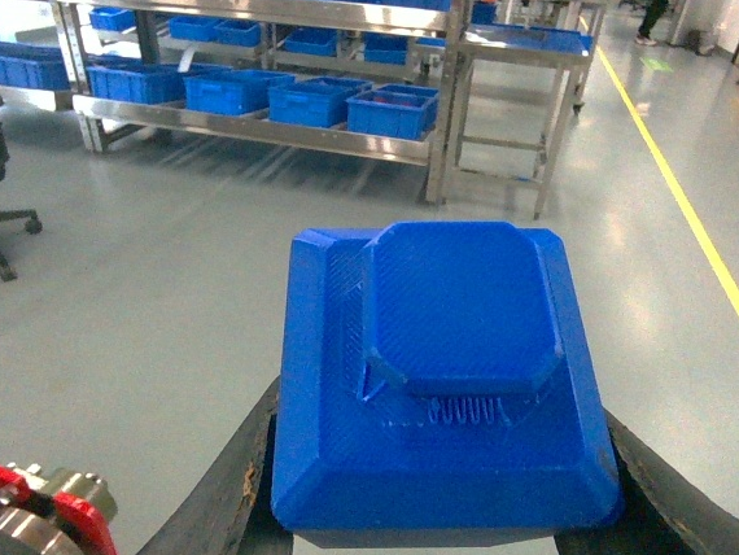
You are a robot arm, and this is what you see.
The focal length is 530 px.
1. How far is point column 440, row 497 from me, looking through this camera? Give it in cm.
~6.7 cm
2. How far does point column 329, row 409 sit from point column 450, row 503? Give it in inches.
~0.8 in
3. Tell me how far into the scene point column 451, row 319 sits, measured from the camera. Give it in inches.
~2.7 in
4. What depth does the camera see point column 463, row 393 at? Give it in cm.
~6.6 cm
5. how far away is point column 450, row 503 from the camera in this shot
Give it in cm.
~6.8 cm
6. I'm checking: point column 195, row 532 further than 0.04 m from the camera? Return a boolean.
True
